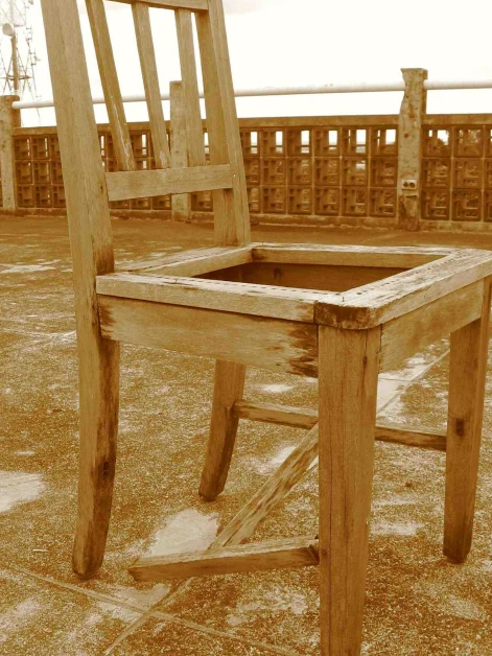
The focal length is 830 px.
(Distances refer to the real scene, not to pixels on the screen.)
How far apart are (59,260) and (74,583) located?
4125 mm

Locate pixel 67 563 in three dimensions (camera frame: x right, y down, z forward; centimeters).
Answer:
(-32, 42, 150)

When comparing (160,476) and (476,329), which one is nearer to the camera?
(476,329)

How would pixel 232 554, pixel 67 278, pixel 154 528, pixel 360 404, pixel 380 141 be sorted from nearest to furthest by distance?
pixel 360 404 < pixel 232 554 < pixel 154 528 < pixel 67 278 < pixel 380 141

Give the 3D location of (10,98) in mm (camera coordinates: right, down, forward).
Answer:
(-2403, -2345, 8509)

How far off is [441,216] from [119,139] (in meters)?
5.35

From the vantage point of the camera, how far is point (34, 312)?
3.75m

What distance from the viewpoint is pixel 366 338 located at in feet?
3.34

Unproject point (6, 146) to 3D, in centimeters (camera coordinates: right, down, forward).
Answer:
(-248, -188, 864)

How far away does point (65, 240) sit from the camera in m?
6.40

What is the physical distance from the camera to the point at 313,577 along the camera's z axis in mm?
1446

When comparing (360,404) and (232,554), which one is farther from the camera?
(232,554)

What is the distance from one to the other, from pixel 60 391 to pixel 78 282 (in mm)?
1320

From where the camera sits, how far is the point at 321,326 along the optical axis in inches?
41.1

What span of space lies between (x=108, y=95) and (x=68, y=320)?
233 centimetres

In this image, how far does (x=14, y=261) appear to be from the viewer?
5.37 meters

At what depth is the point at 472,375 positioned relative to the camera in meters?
1.41

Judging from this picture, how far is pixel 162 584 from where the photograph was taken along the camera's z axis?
1.43 metres

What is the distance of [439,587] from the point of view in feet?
4.60

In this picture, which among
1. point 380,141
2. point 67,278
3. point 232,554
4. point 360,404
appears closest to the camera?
point 360,404

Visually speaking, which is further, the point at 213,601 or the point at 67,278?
the point at 67,278

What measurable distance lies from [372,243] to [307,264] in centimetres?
405

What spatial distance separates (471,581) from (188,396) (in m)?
1.22
